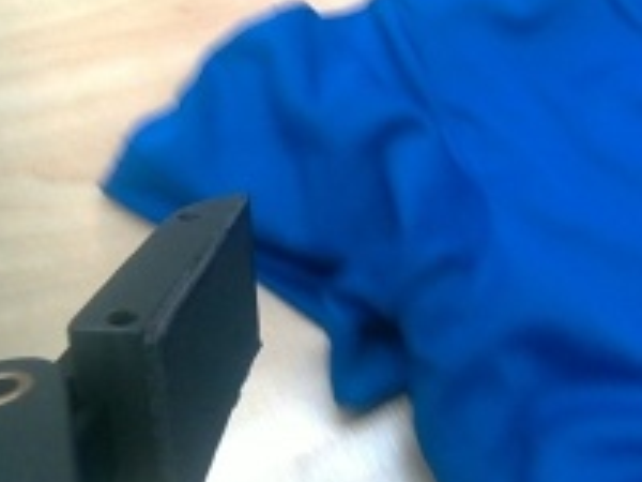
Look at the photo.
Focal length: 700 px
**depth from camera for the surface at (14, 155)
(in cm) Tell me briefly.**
It's roughly 20.7cm from the lens.

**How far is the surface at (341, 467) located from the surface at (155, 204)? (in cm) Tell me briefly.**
That's roughly 8.6cm.

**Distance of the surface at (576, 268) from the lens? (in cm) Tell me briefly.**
That's 18.2cm.

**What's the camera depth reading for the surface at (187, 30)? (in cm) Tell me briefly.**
Depth: 23.0cm.

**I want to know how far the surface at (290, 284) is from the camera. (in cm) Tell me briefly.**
I'd say 18.3cm.

